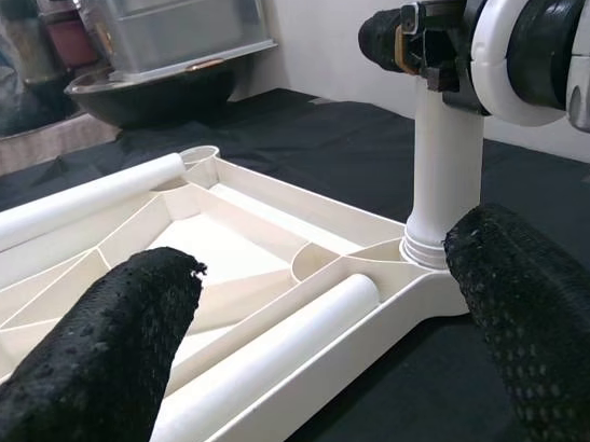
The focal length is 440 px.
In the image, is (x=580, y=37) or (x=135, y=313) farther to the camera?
(x=580, y=37)

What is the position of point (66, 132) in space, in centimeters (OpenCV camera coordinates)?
(-51.1, -19.9, 98.5)

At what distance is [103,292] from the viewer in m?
0.071

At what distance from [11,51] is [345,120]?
756mm

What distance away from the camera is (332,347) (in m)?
0.210

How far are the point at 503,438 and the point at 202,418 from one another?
13.0 cm

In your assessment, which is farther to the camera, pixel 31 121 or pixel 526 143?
pixel 31 121

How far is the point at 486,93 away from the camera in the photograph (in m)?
0.167

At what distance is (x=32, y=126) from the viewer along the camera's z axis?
37.75 inches

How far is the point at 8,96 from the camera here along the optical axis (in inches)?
36.31

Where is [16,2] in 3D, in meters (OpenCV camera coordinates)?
(-0.577, -0.454, 0.917)

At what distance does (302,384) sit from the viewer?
0.203 meters

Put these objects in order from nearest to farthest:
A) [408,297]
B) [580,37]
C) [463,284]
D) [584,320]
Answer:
1. [584,320]
2. [463,284]
3. [580,37]
4. [408,297]

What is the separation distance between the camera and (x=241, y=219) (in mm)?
386

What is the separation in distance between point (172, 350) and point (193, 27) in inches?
29.07

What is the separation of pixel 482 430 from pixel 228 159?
0.435 meters

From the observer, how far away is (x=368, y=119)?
602 millimetres

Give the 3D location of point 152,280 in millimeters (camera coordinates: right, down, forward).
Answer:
(-25, 11, 78)

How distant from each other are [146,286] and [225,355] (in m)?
0.166

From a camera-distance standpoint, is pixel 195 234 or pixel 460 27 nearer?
pixel 460 27

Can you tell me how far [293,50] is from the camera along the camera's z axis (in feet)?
2.506

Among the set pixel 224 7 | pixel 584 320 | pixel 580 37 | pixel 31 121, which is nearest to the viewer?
pixel 584 320

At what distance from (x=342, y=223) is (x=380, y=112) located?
0.320m
